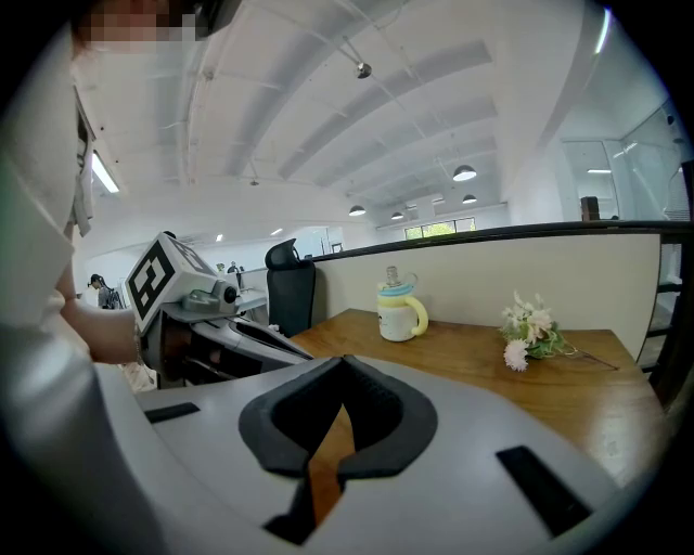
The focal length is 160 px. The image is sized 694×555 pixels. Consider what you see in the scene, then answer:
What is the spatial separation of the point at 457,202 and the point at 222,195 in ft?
22.755

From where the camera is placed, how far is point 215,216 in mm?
3412

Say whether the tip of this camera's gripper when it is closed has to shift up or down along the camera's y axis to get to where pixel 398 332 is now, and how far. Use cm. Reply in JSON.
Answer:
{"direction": "down", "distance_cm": 10.8}

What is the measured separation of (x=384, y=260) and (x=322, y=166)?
14.515ft

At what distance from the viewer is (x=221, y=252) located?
158.13 inches

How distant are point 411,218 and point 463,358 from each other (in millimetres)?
6043

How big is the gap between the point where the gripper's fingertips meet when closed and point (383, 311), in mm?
375

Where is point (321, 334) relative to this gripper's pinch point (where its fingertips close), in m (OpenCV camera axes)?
(-0.081, 0.169, 0.488)

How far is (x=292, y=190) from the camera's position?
14.493 feet

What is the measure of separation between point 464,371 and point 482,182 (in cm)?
623.1

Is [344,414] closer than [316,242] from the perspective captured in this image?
Yes

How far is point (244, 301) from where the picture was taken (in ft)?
4.558

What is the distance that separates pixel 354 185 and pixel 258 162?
9.592ft

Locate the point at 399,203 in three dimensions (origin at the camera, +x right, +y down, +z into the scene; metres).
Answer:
(2.021, -2.678, 5.591)

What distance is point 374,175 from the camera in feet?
14.404

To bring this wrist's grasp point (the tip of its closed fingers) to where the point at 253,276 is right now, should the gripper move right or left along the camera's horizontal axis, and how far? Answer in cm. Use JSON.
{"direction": "left", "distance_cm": 110.2}

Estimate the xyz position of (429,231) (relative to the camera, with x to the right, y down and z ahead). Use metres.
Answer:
(3.051, -1.588, 5.380)

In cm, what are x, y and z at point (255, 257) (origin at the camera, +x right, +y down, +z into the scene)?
(-268.9, -54.8, 455.4)

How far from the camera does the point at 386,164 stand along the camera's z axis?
391.6 cm

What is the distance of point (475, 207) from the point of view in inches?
166.47

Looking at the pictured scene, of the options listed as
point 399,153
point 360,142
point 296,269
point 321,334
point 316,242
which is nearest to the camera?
point 321,334

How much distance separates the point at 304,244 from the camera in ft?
17.025

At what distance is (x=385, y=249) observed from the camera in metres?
0.641

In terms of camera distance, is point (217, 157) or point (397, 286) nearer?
point (397, 286)

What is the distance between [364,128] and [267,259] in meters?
3.551

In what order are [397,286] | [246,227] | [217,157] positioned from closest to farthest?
[397,286] → [217,157] → [246,227]
